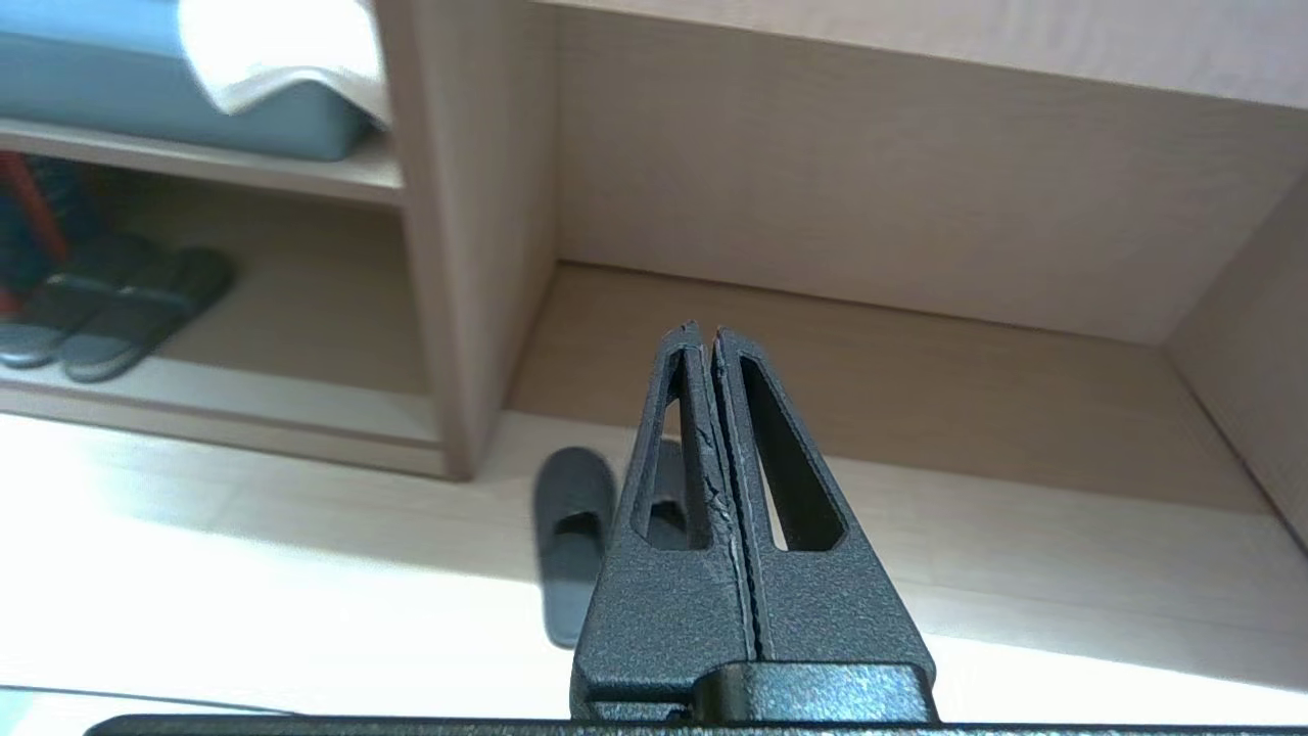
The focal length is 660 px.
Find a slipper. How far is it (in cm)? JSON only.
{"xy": [179, 284], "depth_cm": 93.8}
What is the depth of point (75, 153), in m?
0.597
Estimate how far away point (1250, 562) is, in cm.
90.2
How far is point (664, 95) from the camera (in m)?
1.016
